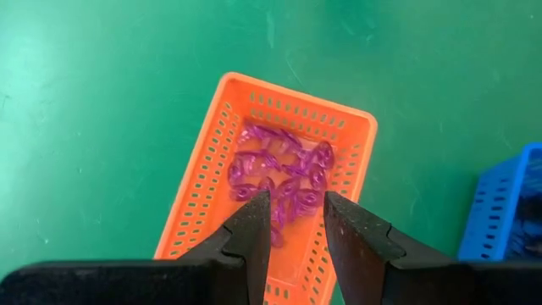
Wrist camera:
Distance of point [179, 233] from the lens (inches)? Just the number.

7.4

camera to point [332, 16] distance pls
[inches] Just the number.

10.4

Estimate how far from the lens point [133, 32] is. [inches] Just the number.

10.4

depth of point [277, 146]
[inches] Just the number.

9.4

